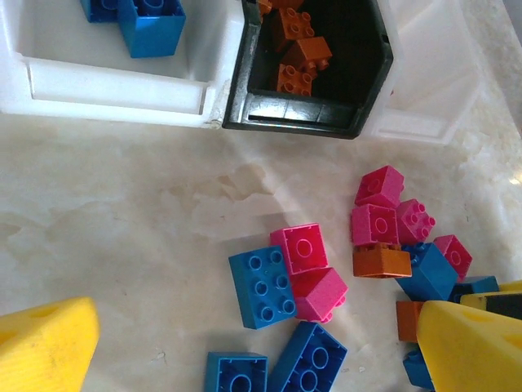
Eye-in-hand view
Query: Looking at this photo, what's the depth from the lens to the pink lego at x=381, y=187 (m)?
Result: Approximately 0.26 m.
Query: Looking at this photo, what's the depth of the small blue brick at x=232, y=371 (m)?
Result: Approximately 0.18 m.
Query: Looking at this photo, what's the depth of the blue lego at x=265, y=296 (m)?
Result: Approximately 0.20 m.
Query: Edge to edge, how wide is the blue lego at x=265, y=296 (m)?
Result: I'd put it at 0.04 m.
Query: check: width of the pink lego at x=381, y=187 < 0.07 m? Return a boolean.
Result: true
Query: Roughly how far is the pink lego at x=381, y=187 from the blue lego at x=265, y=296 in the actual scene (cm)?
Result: Close to 13 cm.
